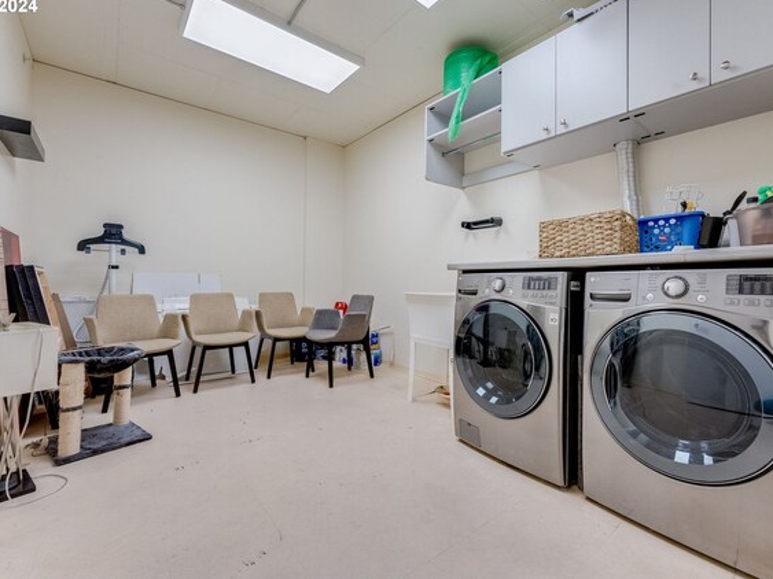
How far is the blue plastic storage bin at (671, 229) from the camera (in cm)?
175.6
